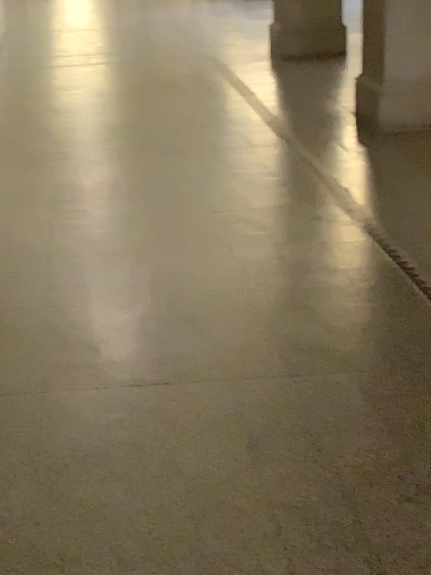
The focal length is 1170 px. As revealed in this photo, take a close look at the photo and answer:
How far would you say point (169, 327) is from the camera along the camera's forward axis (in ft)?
13.9

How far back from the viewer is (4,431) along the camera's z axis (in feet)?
11.3

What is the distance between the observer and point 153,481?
3164mm

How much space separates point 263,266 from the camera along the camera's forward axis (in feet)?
15.8

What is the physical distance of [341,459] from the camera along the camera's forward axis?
3253 millimetres

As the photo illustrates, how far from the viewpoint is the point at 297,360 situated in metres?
3.91
